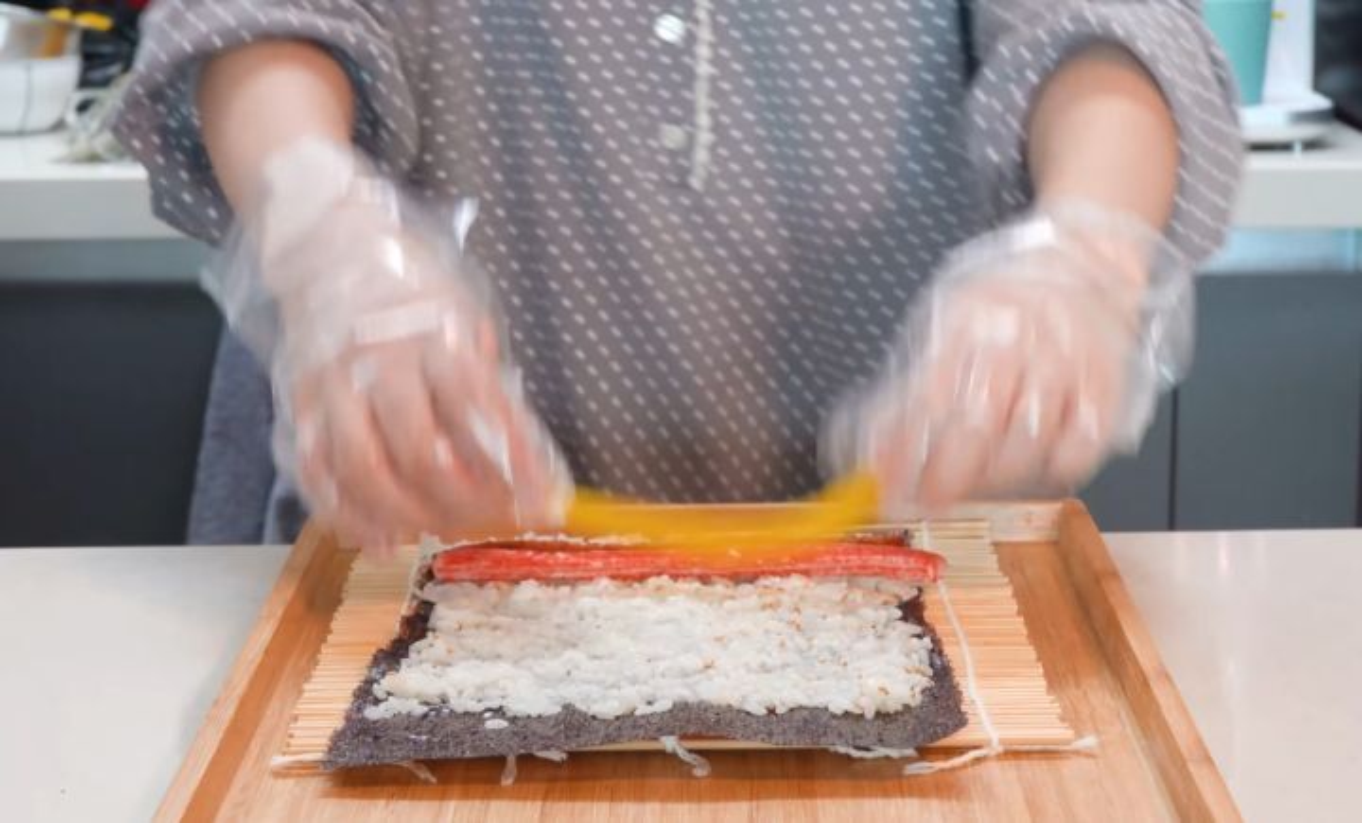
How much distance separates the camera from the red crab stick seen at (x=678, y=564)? 1018 mm.
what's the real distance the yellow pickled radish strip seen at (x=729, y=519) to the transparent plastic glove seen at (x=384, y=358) 230 mm.
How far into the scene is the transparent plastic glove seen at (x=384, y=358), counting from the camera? 880 mm.
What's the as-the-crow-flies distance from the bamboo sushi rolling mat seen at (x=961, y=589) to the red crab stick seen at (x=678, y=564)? 107 mm.
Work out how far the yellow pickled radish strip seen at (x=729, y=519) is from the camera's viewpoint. 1069 mm.
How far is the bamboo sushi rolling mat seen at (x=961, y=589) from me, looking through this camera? 1020 mm.
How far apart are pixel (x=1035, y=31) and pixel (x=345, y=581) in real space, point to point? 334 mm.
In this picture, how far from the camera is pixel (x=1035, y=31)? 996 mm.
